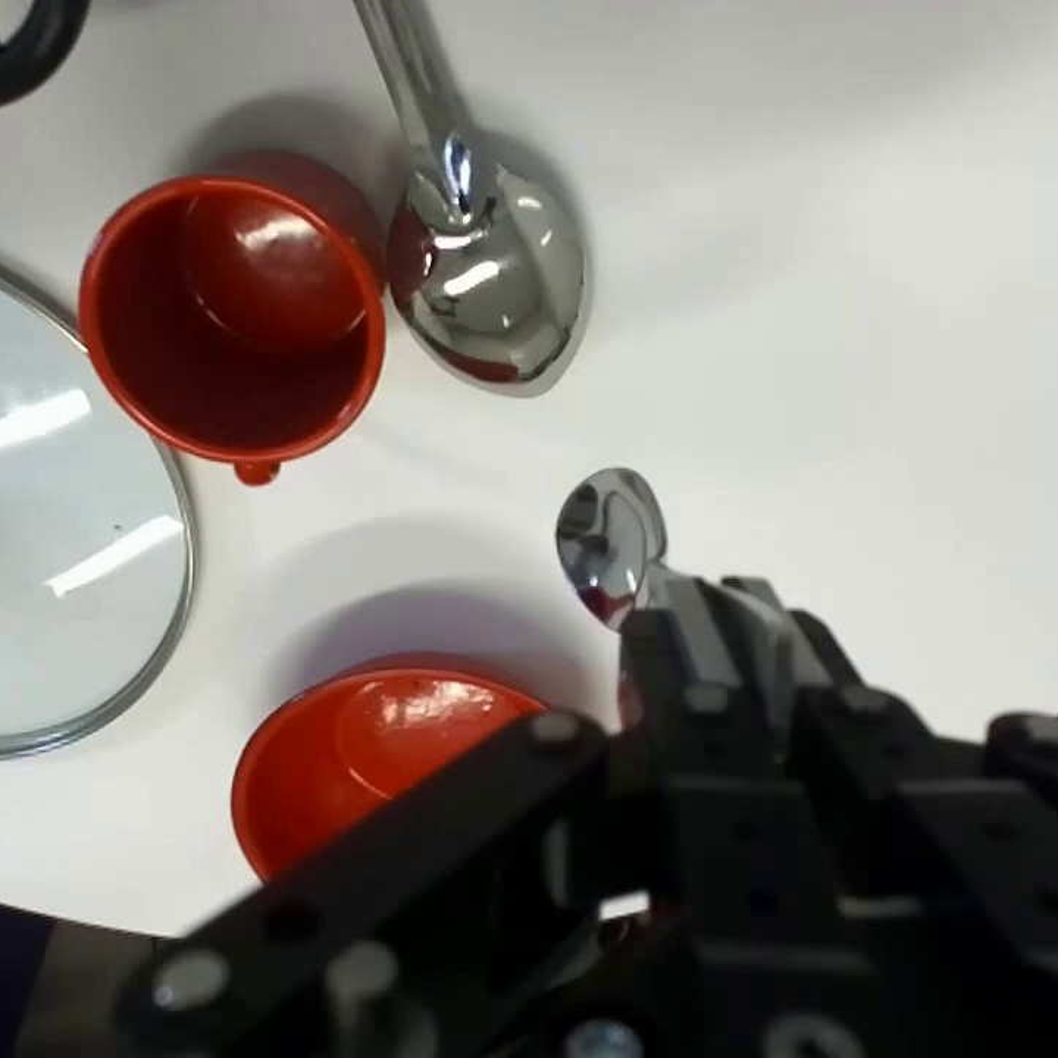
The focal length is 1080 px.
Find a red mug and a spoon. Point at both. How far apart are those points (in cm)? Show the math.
Red mug: pixel (231, 296), depth ≈ 40.2 cm
Spoon: pixel (487, 259), depth ≈ 39.0 cm
Offset across the image ≈ 9.6 cm
Depth offset = 40.2 - 39.0 = 1.2 cm
Total distance = sqrt(offset across the image^2 + depth offset^2) = sqrt(9.6^2 + 1.2^2) = 9.7 cm
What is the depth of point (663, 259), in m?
0.40
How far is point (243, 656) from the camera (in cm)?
49.2
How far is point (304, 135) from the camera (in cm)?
38.1
